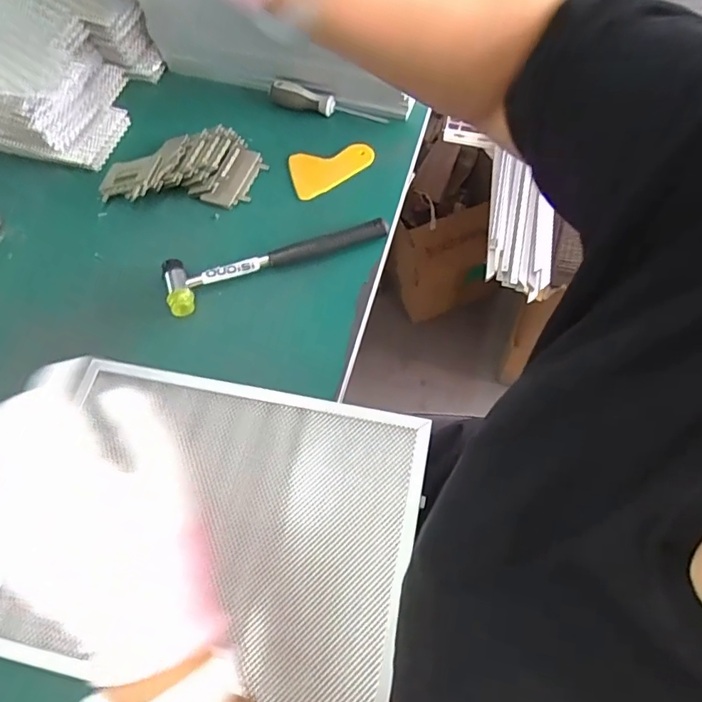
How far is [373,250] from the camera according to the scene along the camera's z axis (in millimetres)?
586

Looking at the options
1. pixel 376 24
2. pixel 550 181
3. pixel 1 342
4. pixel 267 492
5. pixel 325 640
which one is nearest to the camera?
pixel 376 24

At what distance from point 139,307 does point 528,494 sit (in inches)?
18.26

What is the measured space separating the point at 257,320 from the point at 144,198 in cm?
19.6

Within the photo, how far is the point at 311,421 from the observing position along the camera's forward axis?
1.634 feet

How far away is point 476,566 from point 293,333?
0.39 meters

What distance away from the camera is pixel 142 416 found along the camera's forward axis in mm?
276

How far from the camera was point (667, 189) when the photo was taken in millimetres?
248

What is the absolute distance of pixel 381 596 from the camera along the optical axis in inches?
17.93

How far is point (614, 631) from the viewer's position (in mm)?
219

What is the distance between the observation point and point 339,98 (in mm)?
667

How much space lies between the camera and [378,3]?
28.9 cm

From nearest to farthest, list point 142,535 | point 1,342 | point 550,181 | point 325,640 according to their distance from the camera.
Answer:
1. point 142,535
2. point 550,181
3. point 325,640
4. point 1,342

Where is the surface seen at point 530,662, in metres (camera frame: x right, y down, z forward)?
(0.082, 0.142, 0.243)

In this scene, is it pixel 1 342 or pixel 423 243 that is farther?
pixel 423 243

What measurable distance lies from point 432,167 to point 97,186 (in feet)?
2.60

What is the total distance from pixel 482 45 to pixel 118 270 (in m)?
0.45

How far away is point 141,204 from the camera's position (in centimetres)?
62.0

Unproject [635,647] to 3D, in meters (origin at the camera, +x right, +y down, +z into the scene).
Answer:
(0.112, 0.117, 0.211)

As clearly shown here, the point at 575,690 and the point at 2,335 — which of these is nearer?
the point at 575,690

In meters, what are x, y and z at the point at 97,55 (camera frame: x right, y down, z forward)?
(-0.326, -0.381, 0.690)

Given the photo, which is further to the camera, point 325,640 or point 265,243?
point 265,243
